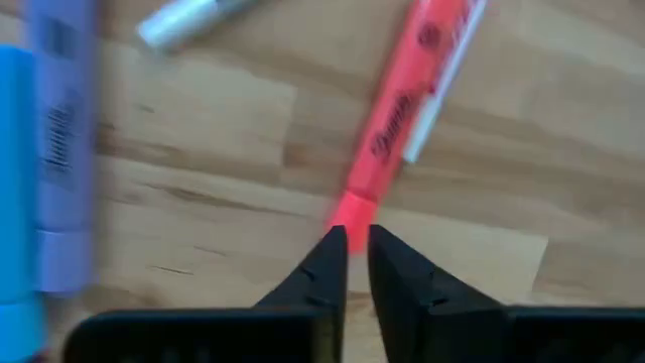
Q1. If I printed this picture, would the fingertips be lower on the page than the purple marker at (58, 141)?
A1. yes

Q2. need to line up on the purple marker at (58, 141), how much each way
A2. left by 108 mm / up by 28 mm

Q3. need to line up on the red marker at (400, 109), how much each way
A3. right by 19 mm / up by 37 mm

